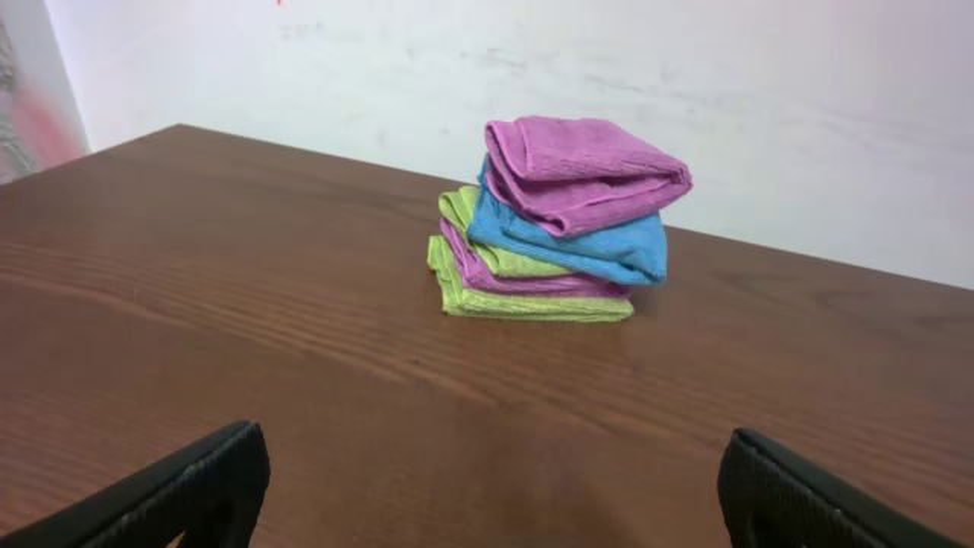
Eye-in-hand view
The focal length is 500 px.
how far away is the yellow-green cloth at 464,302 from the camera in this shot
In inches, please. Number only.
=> 15.4
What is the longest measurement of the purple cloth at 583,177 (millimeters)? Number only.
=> 160
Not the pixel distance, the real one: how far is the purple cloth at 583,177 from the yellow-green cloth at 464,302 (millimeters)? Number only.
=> 131
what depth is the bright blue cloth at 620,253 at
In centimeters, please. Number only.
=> 36.8
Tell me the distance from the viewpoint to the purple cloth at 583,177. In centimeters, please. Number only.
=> 36.2
